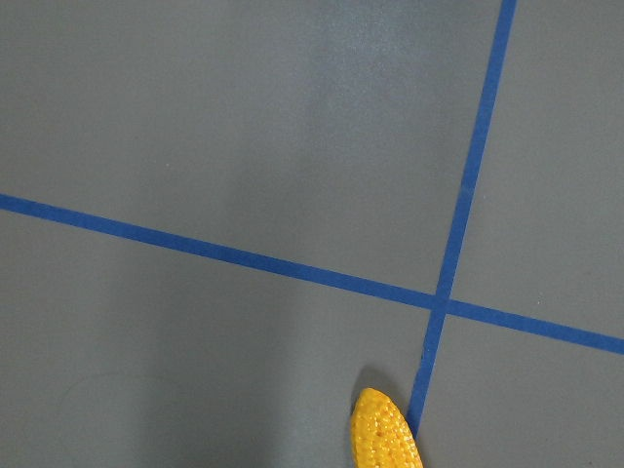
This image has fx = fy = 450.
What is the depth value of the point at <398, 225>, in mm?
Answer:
approximately 295 millimeters
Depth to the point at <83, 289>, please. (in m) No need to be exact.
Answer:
approximately 0.29 meters
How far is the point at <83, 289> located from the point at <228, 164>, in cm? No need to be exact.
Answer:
approximately 12 centimeters
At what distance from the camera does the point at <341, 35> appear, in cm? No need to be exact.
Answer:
approximately 30 centimeters
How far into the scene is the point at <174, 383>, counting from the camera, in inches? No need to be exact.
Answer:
approximately 11 inches
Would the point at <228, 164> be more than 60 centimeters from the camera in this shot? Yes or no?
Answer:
no
